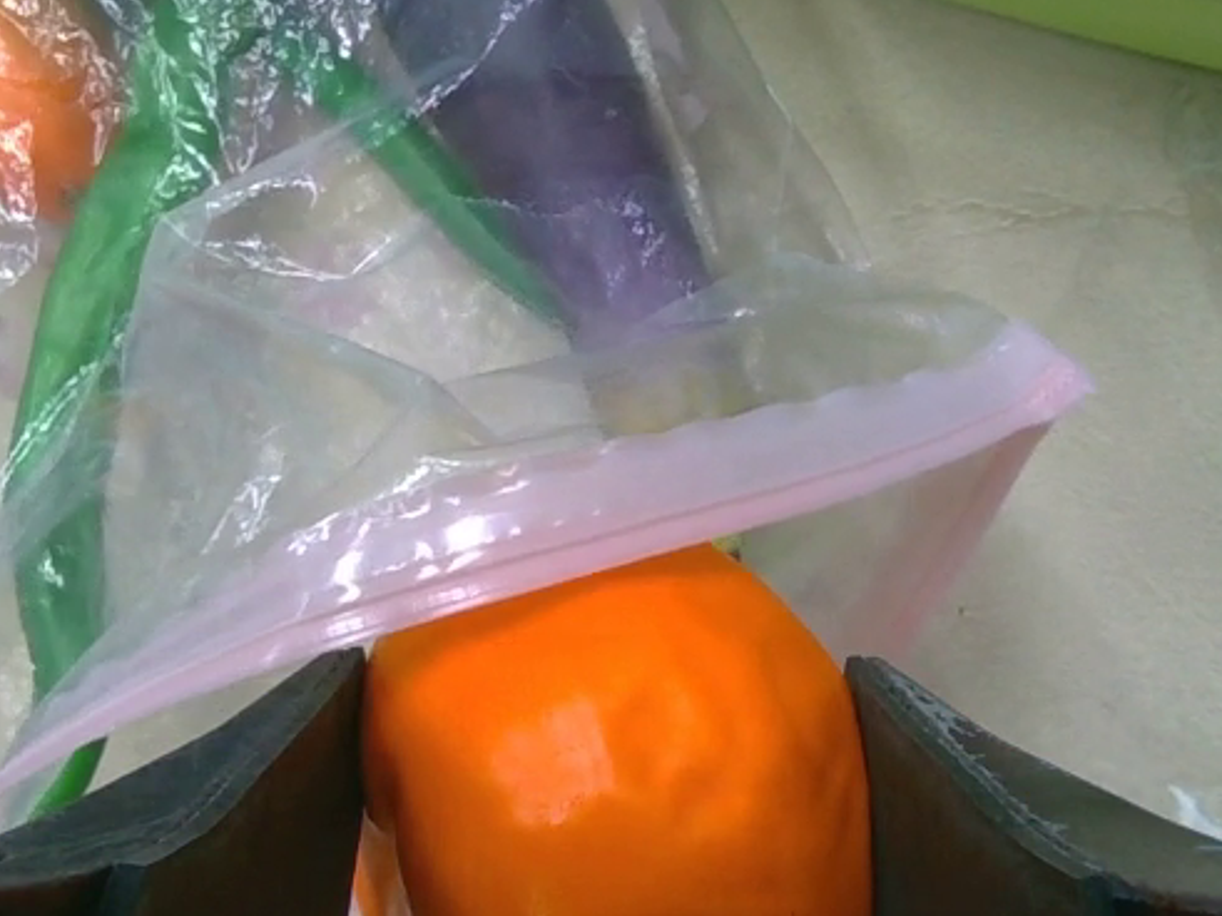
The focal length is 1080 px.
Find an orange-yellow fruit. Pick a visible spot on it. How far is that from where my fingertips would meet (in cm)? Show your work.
Where the fingertips would meet: pixel (614, 673), depth: about 14.6 cm
Orange-yellow fruit: pixel (615, 840), depth: about 10.5 cm
Ahead = object depth - fingertip depth = 10.5 - 14.6 = -4.1 cm
Right of the fingertips: about 0.1 cm
Down from the fingertips: about 0.6 cm
Total distance = sqrt(ahead^2 + right^2 + down^2) = sqrt((-4.1)^2 + 0.1^2 + 0.6^2) = 4.1 cm
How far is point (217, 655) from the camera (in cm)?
12.5
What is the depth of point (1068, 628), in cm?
23.1
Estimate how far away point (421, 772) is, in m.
0.113
